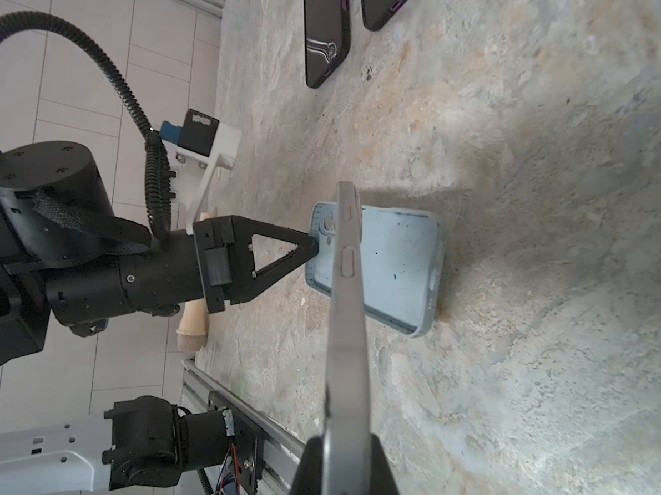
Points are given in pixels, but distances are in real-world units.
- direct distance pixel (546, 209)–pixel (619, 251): 3.8 cm
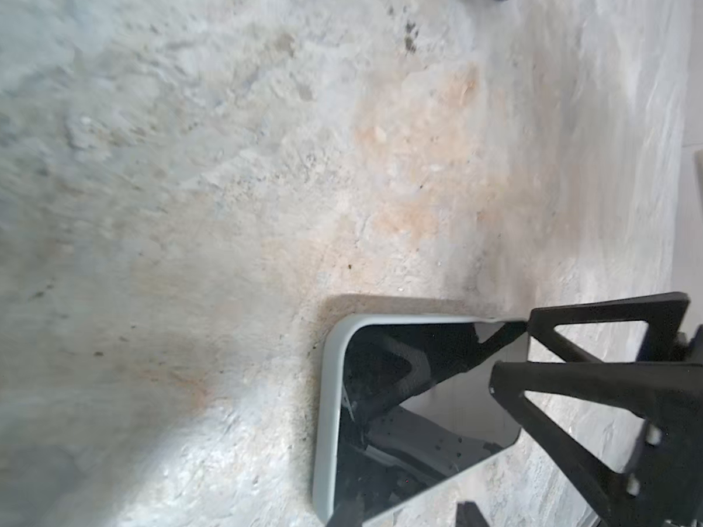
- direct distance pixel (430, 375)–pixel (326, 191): 8.4 cm
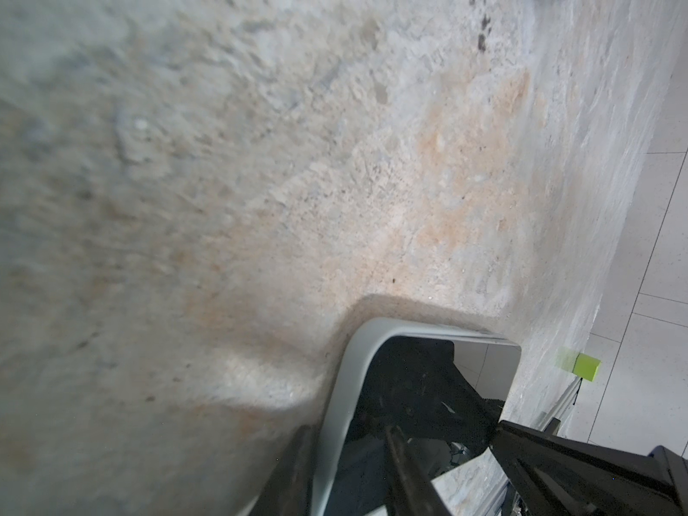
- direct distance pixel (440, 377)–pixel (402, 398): 2.6 cm
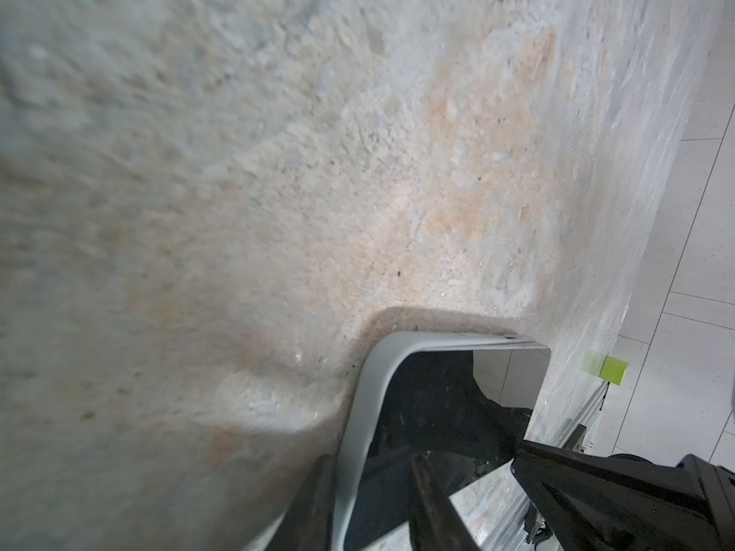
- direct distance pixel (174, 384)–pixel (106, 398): 1.0 cm
